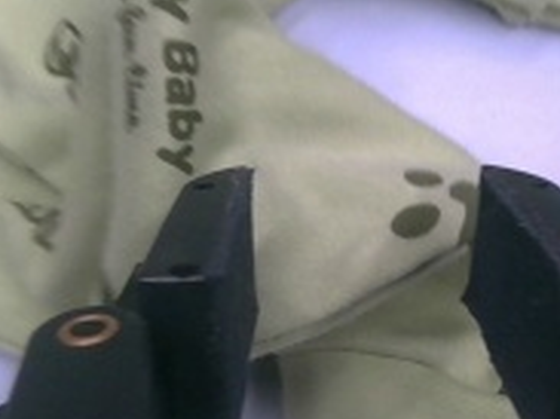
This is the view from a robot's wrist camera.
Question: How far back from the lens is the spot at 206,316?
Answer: Estimated at 0.081 meters.

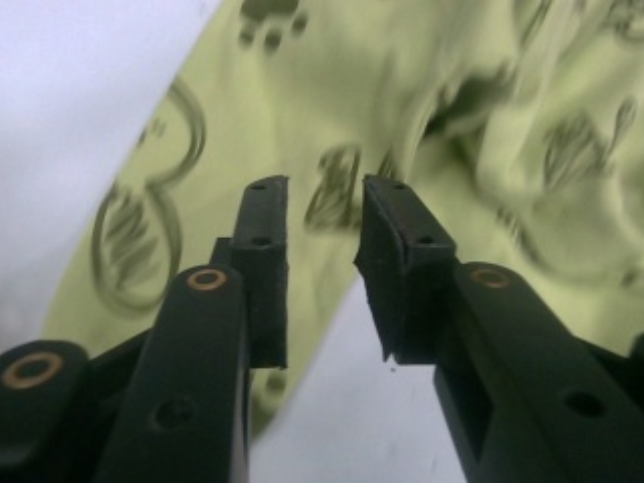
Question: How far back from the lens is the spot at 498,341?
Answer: Estimated at 0.065 meters.

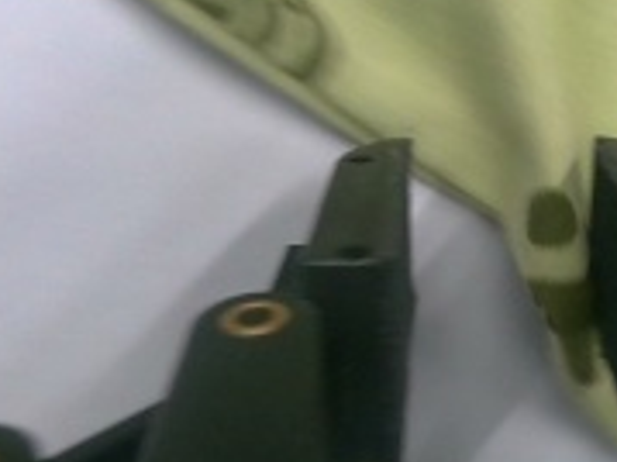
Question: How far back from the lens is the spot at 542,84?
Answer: Estimated at 0.097 meters.

